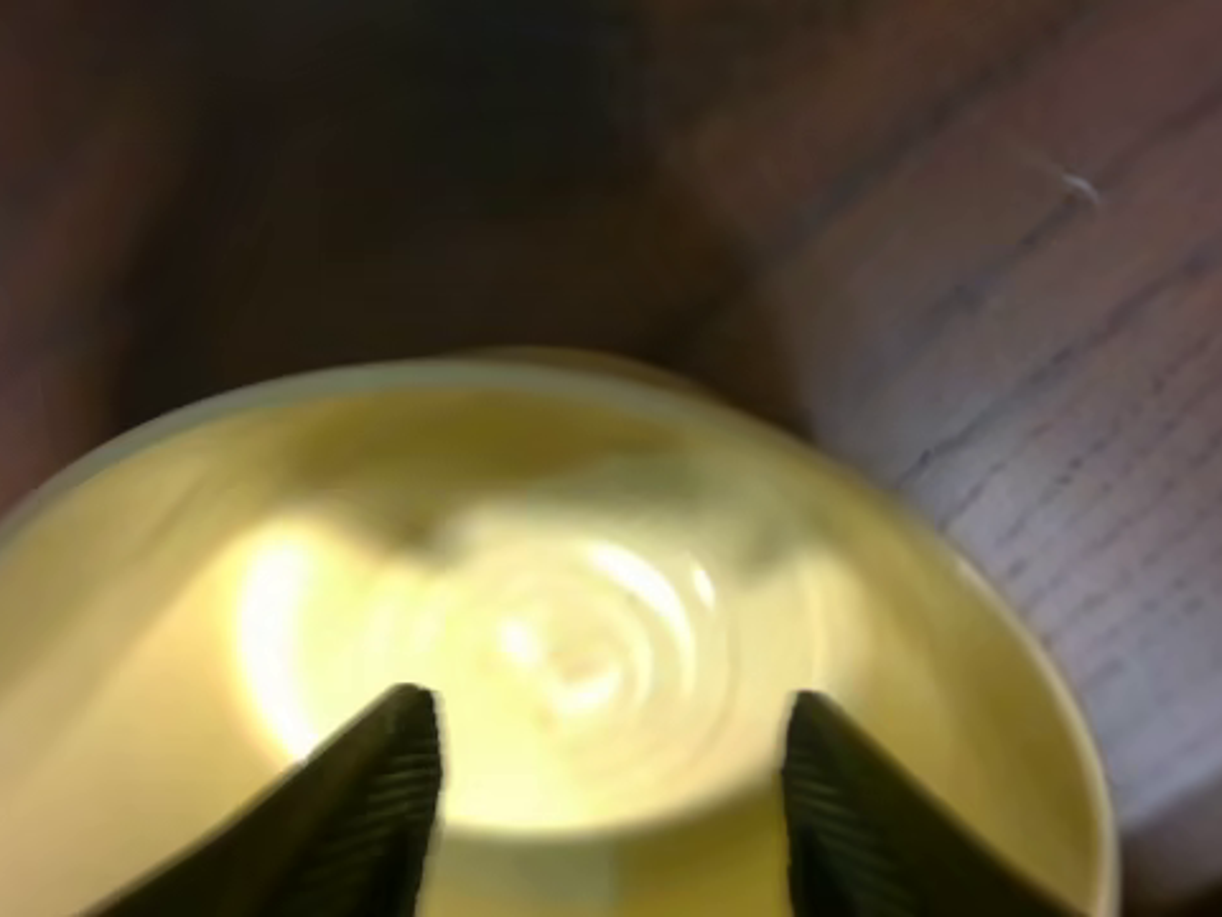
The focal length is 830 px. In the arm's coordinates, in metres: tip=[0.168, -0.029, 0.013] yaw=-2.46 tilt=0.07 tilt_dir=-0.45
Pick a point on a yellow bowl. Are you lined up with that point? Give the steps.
Yellow bowl: at (502, 531)
Going straight down, the gripper lands at: (606, 629)
Error right in the image ~ -0.014 m
Error up in the image ~ 0.016 m
Image right, in the arm's axes = (cos(yaw), sin(yaw)) = (cos(-2.46), sin(-2.46)) = (-0.777, -0.630)
Image up, in the arm's axes = (-sin(yaw), cos(yaw)) = (0.630, -0.777)
Move = error right * image right + error up * image up = -0.014 * (-0.777, -0.630) + 0.016 * (0.630, -0.777) = (0.021, -0.004) m
Goal = tip + move = (0.168, -0.029) + (0.021, -0.004) = (0.189, -0.033) m
Distance to move = sqrt(0.021**2 + (-0.004)**2) = 0.021 m
Lined up (within 0.02 m)? 0.021 >= 0.02, so no
